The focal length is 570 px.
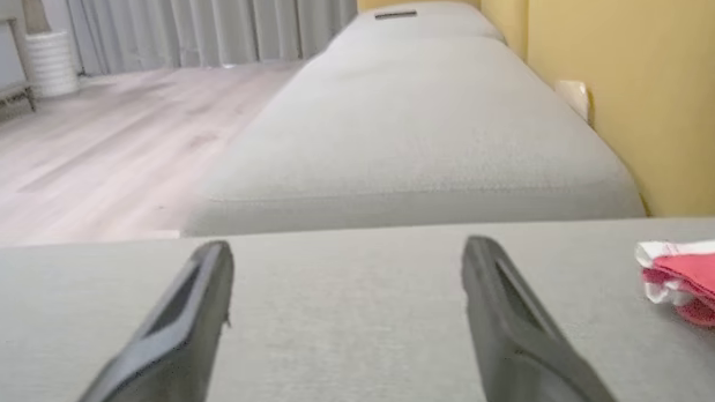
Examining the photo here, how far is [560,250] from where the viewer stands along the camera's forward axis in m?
0.416

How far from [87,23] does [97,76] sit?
0.376 metres

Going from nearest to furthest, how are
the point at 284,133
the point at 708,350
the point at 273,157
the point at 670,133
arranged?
the point at 708,350 → the point at 670,133 → the point at 273,157 → the point at 284,133

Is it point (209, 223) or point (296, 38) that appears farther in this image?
point (296, 38)

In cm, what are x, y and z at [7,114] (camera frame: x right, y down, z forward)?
(-190.8, -47.0, 302.7)

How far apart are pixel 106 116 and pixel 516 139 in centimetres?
256.0

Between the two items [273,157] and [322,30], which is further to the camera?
[322,30]

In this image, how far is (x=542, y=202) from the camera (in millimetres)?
649

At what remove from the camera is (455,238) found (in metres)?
0.454

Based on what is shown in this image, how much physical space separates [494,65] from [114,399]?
1.181m

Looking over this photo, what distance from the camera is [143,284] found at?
0.408 meters

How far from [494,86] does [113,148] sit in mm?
1725

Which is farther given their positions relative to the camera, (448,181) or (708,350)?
(448,181)

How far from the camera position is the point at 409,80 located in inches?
41.05

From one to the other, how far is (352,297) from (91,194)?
162.5 centimetres

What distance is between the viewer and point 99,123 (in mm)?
2676

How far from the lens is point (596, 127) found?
0.912m

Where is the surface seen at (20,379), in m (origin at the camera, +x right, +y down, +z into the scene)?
(-0.192, 0.102, 0.314)

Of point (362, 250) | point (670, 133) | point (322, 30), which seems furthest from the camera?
point (322, 30)

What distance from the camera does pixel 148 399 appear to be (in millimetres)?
73

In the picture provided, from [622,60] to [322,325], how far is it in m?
0.656

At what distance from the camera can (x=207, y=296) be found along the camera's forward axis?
9.2 centimetres

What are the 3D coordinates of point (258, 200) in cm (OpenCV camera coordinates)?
(-12.1, -0.1, 68.6)
